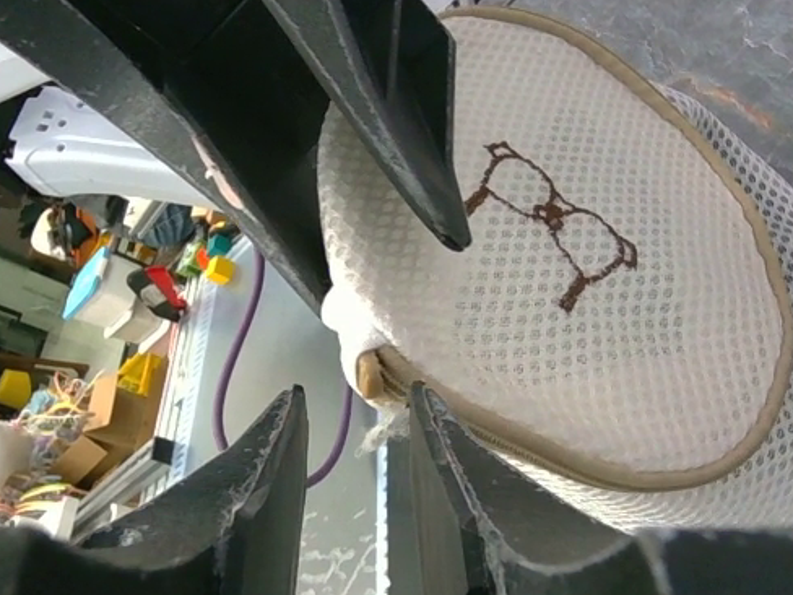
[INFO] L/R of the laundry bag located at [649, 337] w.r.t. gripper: right
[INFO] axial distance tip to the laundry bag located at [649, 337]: 3.3 centimetres
